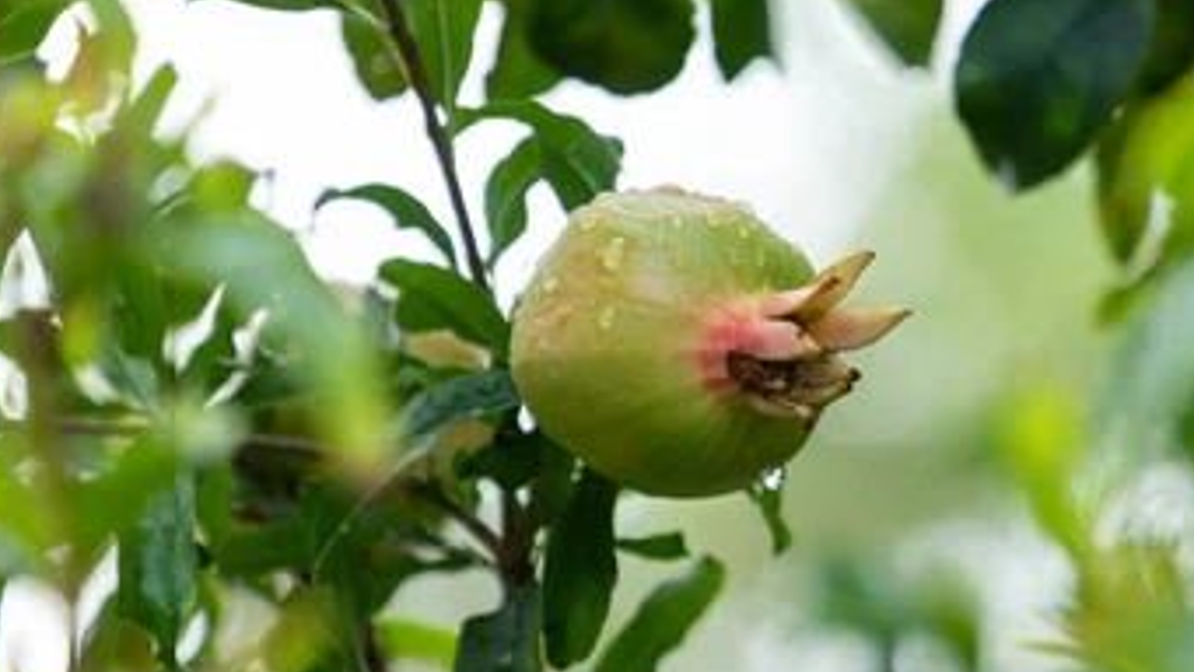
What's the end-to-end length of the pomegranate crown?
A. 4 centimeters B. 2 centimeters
A.
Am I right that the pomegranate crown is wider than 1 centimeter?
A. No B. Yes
B.
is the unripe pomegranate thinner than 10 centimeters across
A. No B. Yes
B.
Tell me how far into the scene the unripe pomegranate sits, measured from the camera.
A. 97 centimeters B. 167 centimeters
A.
